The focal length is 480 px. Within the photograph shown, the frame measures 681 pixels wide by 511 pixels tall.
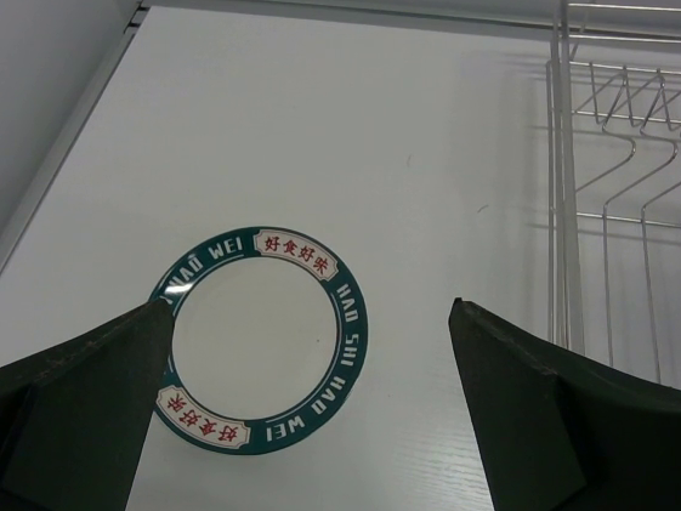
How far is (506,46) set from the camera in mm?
510

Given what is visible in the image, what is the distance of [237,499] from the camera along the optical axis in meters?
0.32

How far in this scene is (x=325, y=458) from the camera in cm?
33.2

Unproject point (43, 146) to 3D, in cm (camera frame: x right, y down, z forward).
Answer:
(-36.3, -13.3, 56.6)

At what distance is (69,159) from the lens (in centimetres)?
46.9

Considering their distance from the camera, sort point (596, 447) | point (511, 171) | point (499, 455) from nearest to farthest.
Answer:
point (596, 447), point (499, 455), point (511, 171)

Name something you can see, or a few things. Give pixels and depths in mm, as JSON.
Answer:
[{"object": "green-rimmed plate", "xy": [254, 339], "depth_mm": 370}]

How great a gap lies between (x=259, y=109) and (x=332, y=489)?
35.7cm

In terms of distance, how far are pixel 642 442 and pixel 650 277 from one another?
1.259 feet

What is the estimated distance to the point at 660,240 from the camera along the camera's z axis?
1.302 feet

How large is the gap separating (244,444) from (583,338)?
260 millimetres

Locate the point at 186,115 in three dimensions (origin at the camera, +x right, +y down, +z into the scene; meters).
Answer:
(-0.160, -0.145, 0.487)

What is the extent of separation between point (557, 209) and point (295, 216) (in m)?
0.23

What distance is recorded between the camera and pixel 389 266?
397 mm

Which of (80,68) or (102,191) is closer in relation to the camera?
(102,191)

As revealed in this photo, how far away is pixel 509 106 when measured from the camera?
47.1 cm

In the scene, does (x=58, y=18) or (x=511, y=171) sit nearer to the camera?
(x=511, y=171)

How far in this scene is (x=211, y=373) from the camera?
360mm
